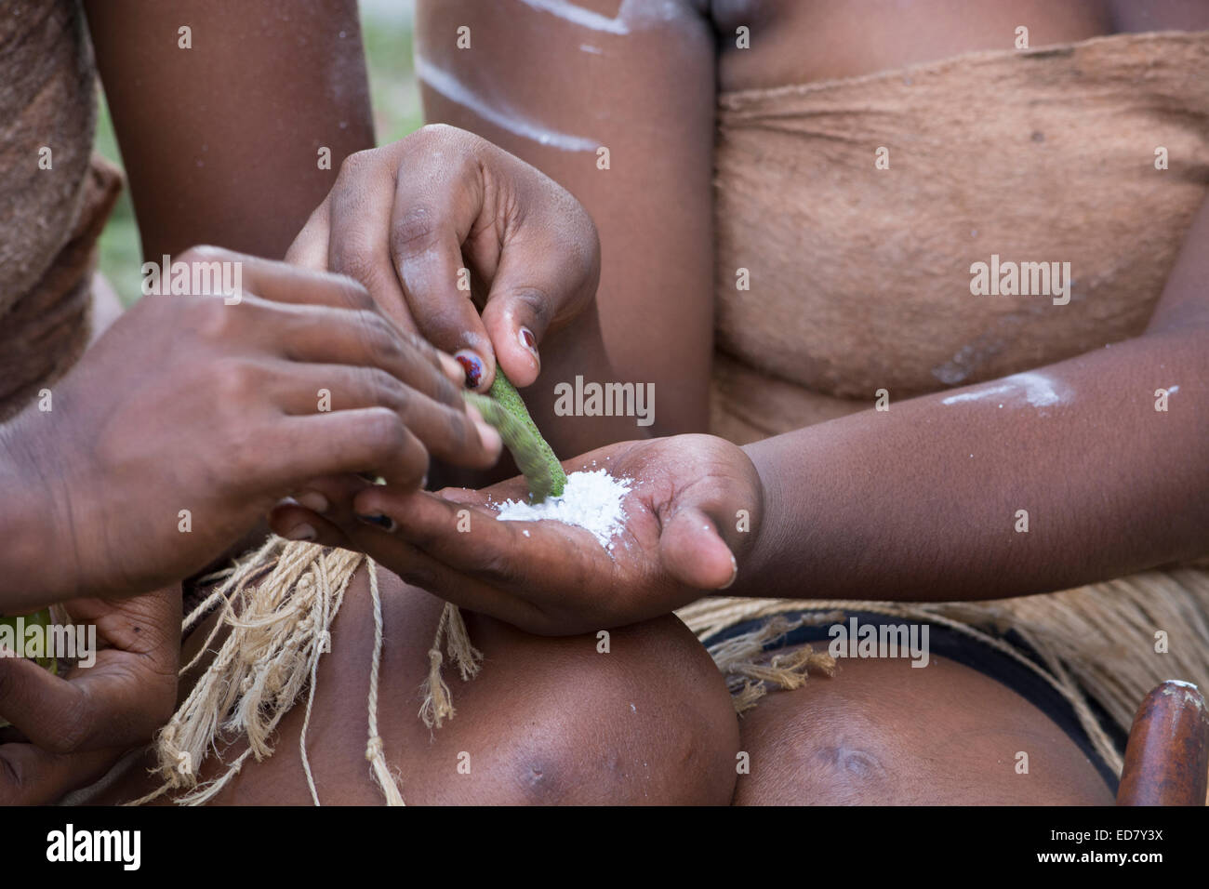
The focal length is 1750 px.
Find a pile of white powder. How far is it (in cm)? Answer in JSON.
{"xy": [578, 505], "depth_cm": 62.9}
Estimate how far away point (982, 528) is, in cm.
68.8
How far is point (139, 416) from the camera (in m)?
0.508
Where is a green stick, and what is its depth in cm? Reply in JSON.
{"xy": [521, 437], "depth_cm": 60.8}
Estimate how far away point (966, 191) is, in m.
0.809
